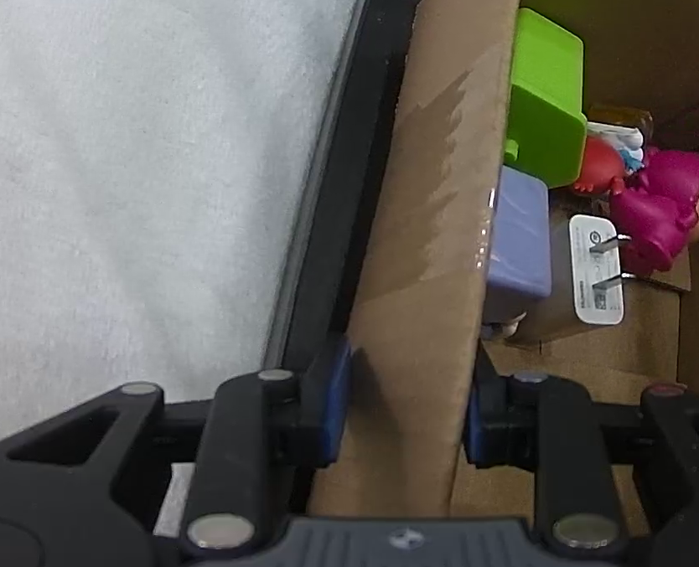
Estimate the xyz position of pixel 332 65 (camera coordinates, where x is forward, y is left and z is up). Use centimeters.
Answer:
(23.4, 0.8, 8.5)

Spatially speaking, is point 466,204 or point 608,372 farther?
point 608,372

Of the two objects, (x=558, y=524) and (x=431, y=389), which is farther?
(x=431, y=389)

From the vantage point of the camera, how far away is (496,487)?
0.627ft

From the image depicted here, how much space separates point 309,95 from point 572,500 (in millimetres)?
192

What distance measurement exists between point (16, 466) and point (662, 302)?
252 mm

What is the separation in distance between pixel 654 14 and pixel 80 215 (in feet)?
0.70

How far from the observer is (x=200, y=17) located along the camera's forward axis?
0.22 metres

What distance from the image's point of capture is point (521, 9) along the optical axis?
0.20 m

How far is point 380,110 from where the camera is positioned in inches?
9.06

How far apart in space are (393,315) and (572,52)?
0.409 feet

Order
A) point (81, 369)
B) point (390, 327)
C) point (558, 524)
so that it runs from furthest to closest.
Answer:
point (81, 369) → point (390, 327) → point (558, 524)

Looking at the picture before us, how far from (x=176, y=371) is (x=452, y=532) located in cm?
14.2

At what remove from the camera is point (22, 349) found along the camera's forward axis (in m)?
0.18

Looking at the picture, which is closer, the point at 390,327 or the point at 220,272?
the point at 390,327

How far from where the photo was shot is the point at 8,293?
0.18 m

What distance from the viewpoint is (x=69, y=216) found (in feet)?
0.62

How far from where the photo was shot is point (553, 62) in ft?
0.65

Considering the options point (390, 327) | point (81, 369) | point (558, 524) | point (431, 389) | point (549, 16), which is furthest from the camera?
point (549, 16)

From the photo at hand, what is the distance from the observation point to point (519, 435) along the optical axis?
0.10 metres

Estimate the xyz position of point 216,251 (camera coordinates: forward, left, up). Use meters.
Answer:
(0.204, 0.044, 0.010)

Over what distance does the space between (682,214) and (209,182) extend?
0.584 ft

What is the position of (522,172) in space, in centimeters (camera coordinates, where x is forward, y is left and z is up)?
(18.9, -5.4, 3.4)
